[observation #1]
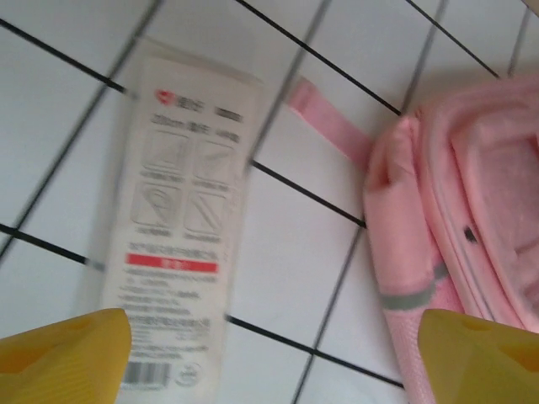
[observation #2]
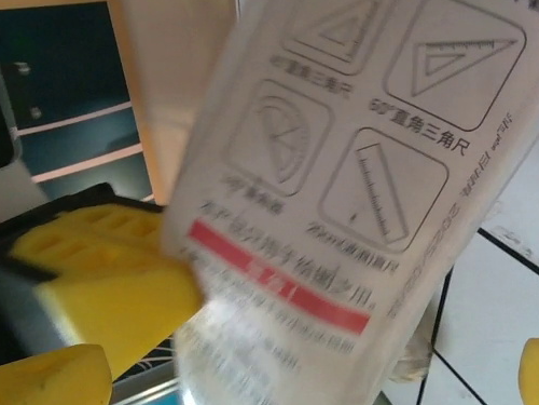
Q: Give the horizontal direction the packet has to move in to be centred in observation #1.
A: right
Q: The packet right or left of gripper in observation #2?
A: right
